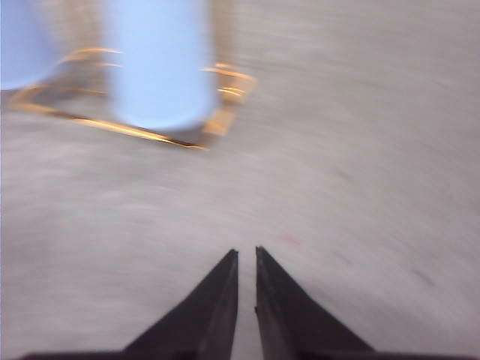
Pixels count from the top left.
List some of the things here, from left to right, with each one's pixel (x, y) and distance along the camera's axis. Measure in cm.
1. light blue cylinder: [29, 55], 31.0 cm
2. light blue cylinder: [158, 82], 25.1 cm

